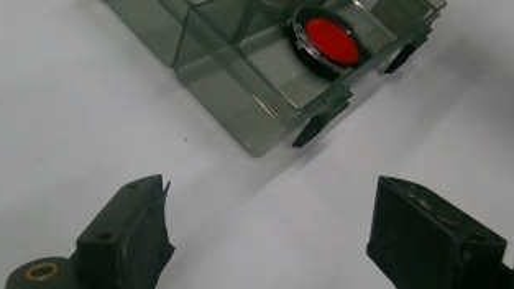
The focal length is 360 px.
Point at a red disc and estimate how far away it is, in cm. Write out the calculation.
Pixel: (334, 41)
Endpoints: (305, 25), (359, 57)
Apparent size = sqrt((359 - 305)^2 + (57 - 25)^2) = 63 px
Physical size: about 4.2 cm
Depth = focal length * physical size / apparent size = 360 * 4.2 / 63 = 24.0 cm
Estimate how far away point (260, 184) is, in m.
0.17
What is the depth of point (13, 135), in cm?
14.2
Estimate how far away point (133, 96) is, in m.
0.17
